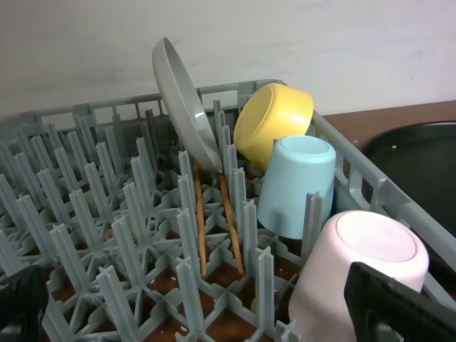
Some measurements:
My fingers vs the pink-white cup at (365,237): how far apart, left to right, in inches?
Right: 3.9 in

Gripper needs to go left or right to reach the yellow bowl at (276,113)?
Right

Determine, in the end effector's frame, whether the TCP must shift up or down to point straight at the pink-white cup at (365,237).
Down

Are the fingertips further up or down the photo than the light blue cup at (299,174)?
Down

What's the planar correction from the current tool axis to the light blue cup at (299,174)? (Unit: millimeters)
Right: 90 mm / down: 51 mm

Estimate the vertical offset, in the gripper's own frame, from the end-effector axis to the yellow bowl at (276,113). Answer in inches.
Down: 1.0 in

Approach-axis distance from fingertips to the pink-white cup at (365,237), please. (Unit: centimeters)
7.4 cm

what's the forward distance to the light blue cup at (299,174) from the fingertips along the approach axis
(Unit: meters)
0.175 m

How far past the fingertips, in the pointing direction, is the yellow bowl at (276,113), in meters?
0.283 m

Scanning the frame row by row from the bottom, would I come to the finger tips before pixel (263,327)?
No

